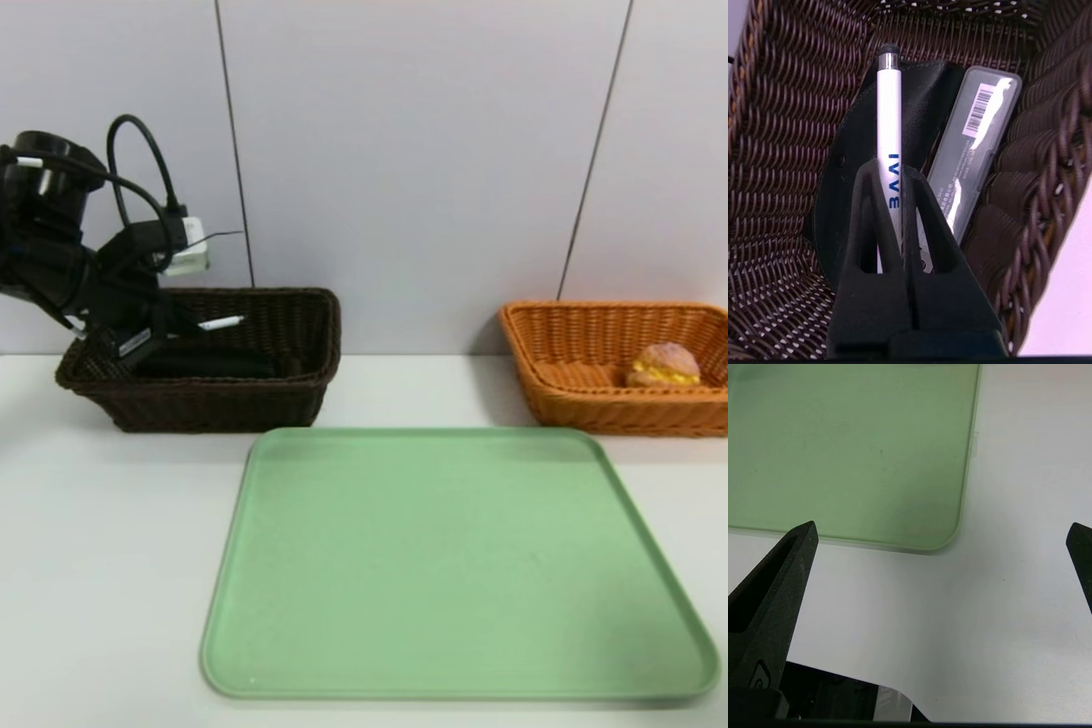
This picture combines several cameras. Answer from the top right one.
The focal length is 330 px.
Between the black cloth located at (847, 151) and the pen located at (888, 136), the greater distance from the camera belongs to the black cloth.
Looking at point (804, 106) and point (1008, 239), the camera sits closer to point (1008, 239).
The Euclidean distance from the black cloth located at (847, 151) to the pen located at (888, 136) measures 11.1 cm.
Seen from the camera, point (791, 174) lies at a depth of 23.4 cm.
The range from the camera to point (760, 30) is 18.4 cm.
